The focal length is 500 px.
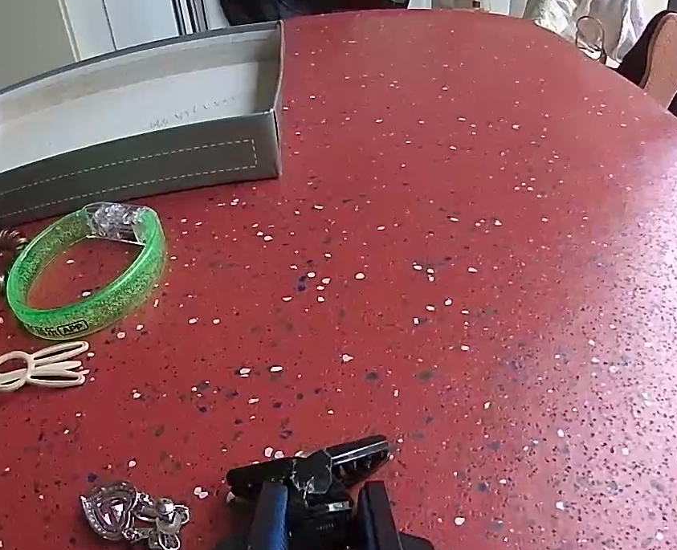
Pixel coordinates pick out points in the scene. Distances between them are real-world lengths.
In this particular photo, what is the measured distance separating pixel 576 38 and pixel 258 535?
3.142 feet

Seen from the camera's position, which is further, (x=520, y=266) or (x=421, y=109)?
(x=421, y=109)

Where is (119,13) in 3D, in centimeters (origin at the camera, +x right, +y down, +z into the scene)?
(-57.7, -75.6, 113.4)

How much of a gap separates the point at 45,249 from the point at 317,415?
0.157 m

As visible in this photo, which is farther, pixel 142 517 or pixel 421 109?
pixel 421 109

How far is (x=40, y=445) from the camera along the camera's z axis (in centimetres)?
13.8

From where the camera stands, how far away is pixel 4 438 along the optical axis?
0.459ft

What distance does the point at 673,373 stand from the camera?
0.491ft

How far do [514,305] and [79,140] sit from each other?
0.979 ft

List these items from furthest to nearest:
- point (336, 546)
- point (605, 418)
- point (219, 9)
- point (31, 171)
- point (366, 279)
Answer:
point (219, 9), point (31, 171), point (366, 279), point (605, 418), point (336, 546)

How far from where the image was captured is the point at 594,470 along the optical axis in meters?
0.126

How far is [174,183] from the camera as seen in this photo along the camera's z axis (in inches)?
9.39

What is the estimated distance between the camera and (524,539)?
11.2 centimetres

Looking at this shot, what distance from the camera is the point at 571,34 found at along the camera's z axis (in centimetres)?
76.7

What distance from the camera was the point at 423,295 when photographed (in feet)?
0.592

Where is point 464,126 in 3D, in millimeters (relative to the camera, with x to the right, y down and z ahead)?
(76, -93, 287)

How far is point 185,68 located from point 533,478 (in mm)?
402

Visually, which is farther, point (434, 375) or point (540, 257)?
point (540, 257)

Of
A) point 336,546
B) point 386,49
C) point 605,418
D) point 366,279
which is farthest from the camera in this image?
point 386,49

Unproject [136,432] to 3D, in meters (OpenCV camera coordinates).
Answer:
(-0.064, 0.048, 0.142)

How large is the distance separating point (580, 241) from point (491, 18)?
44.0 centimetres

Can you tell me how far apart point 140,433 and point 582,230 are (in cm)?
20.2

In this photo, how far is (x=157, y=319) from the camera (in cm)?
17.8
